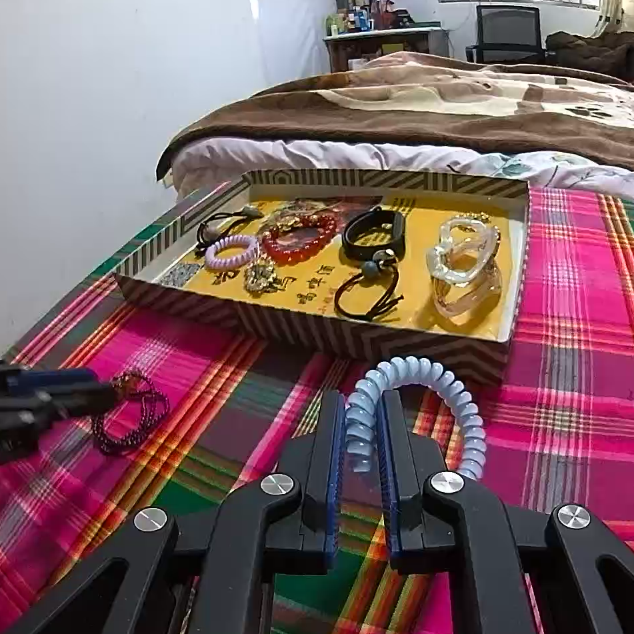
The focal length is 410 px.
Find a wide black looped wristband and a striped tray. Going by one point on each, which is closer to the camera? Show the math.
Wide black looped wristband: pixel (379, 219), depth ≈ 36.9 cm
Striped tray: pixel (479, 360), depth ≈ 21.1 cm
Depths: 21.1 < 36.9
Closer: striped tray
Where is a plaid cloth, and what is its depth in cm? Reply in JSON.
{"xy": [613, 411], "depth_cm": 19.0}
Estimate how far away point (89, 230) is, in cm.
127.3
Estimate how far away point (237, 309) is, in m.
0.263
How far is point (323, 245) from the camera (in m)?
0.357
